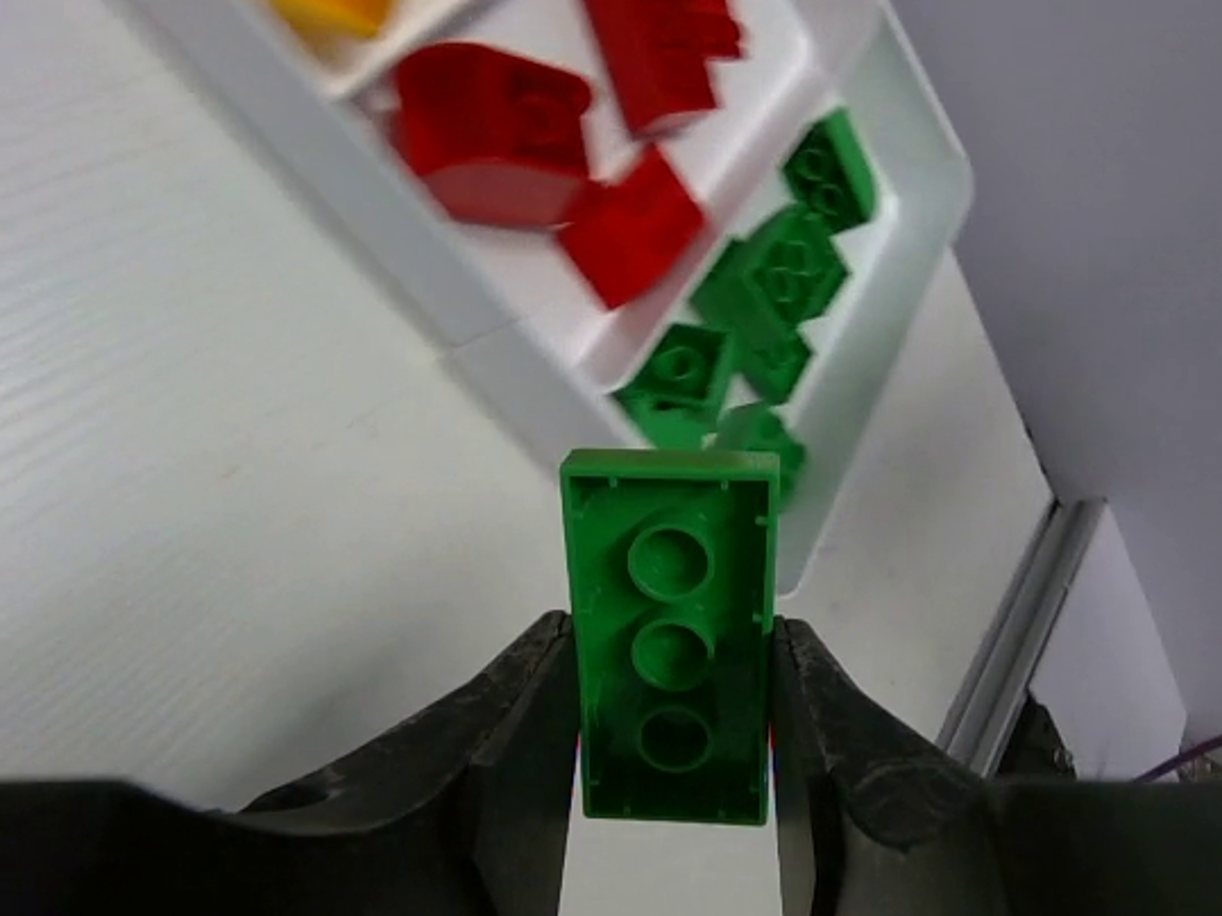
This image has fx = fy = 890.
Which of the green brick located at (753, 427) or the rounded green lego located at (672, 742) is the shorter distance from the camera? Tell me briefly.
The nearer one is the rounded green lego.

